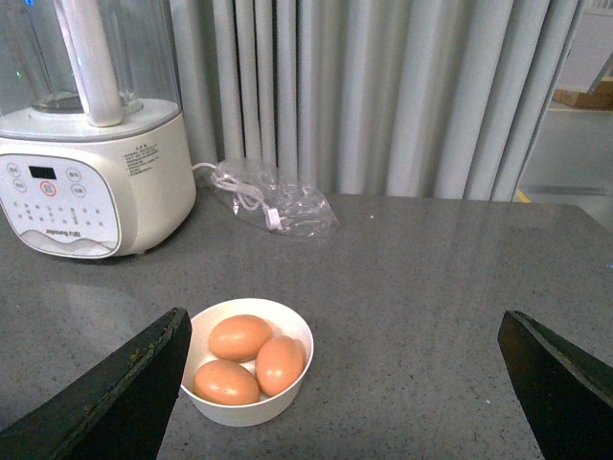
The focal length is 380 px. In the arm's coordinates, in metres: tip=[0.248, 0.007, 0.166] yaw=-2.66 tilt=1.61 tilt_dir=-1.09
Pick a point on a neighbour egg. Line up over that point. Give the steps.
Neighbour egg: at (280, 361)
Going straight down, the gripper lands: below the image
Error right in the image ≈ -0.034 m
Error up in the image ≈ 0.152 m
Image right, in the arm's axes = (cos(yaw), sin(yaw)) = (cos(-2.66), sin(-2.66)) = (-0.886, -0.463)
Image up, in the arm's axes = (-sin(yaw), cos(yaw)) = (0.463, -0.886)
Move = error right × image right + error up × image up = -0.034 × (-0.886, -0.463) + 0.152 × (0.463, -0.886) = (0.101, -0.119) m
Goal = tip + move = (0.248, 0.007) + (0.101, -0.119) = (0.349, -0.112) m
Length of the move = √(0.101² + (-0.119)²) = 0.156 m
Lined up before moving (within 0.02 m)? 0.156 ≥ 0.02, so no
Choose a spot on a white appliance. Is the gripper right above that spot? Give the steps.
White appliance: at (97, 176)
Going straight down, the gripper lands: below the image
Error right in the image ≈ -0.241 m
Error up in the image ≈ 0.321 m
Image right, in the arm's axes = (cos(yaw), sin(yaw)) = (cos(-2.66), sin(-2.66)) = (-0.886, -0.463)
Image up, in the arm's axes = (-sin(yaw), cos(yaw)) = (0.463, -0.886)
Move = error right × image right + error up × image up = -0.241 × (-0.886, -0.463) + 0.321 × (0.463, -0.886) = (0.362, -0.173) m
Goal = tip + move = (0.248, 0.007) + (0.362, -0.173) = (0.610, -0.166) m
Length of the move = √(0.362² + (-0.173)²) = 0.401 m
Lined up (within 0.02 m)? 0.401 ≥ 0.02, so no
